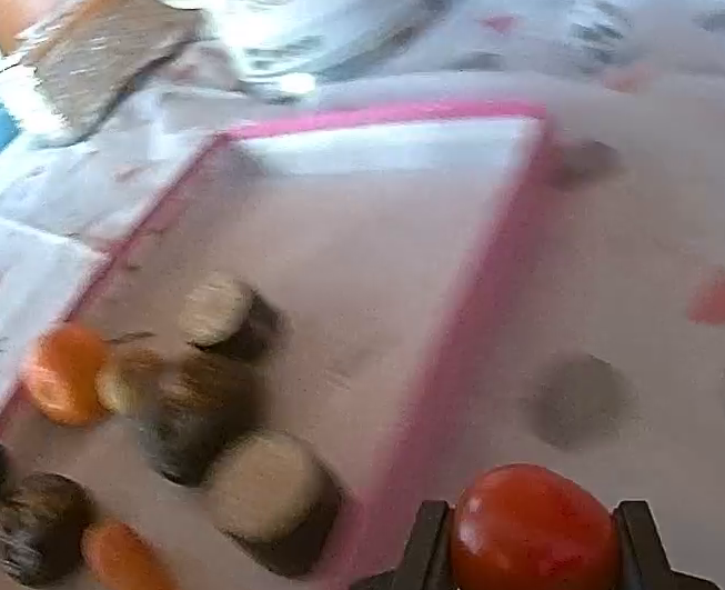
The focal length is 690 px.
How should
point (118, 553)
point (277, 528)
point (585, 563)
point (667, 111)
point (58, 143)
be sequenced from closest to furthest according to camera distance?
1. point (585, 563)
2. point (277, 528)
3. point (118, 553)
4. point (667, 111)
5. point (58, 143)

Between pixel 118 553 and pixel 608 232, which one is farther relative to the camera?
pixel 608 232

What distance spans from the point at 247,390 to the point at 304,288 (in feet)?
0.208

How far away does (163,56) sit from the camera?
63.1 cm

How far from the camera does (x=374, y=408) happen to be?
21.8 cm

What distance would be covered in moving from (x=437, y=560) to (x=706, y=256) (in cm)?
16.3

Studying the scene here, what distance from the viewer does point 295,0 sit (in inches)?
15.37

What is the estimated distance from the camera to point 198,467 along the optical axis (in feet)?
0.705

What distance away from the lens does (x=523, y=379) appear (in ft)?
0.662

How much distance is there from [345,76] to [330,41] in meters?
0.025

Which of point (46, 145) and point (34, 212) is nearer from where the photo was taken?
point (34, 212)

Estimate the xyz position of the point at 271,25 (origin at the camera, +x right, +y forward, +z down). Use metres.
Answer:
(-0.063, 0.405, -0.167)

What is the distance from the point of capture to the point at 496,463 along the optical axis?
7.31 inches

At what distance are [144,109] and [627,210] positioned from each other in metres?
0.440

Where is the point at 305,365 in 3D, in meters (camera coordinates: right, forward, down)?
(-0.021, 0.245, 0.025)

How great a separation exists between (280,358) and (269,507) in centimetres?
8.6

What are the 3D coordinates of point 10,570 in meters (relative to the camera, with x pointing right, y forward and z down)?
(-0.135, 0.214, 0.095)

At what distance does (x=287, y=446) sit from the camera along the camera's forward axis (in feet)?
0.611

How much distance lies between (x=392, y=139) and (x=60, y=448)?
20.0cm

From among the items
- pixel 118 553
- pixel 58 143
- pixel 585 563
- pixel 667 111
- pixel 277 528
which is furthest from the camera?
pixel 58 143

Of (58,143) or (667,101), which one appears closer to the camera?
(667,101)

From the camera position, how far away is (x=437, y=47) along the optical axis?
40.4cm

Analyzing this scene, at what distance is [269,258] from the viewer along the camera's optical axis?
303 millimetres
